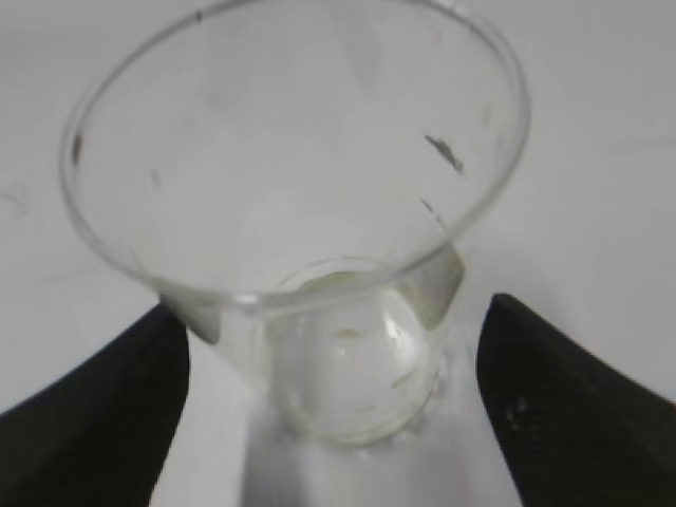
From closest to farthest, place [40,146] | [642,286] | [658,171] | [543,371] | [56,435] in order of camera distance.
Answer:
1. [56,435]
2. [543,371]
3. [642,286]
4. [658,171]
5. [40,146]

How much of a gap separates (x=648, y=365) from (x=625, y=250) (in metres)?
0.043

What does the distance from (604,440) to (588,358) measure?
23 mm

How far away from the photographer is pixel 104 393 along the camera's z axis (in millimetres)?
80

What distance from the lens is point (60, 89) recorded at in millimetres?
257

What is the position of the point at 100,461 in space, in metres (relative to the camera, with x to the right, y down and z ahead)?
(-0.035, 0.033, 0.076)

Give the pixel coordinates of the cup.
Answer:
(354, 369)

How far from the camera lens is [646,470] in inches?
2.55

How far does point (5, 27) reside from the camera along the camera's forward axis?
0.298 m

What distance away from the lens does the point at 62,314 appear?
7.20 inches

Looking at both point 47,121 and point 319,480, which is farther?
point 47,121

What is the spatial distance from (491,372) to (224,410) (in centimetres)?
9.1

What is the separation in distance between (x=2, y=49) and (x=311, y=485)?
0.281 meters

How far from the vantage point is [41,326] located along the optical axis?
0.181 meters

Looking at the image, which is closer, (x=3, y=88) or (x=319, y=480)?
(x=319, y=480)

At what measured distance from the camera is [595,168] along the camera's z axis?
0.680 feet

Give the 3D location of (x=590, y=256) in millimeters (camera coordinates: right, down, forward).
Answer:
(89, 8, 185)

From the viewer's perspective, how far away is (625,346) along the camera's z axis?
0.542 ft
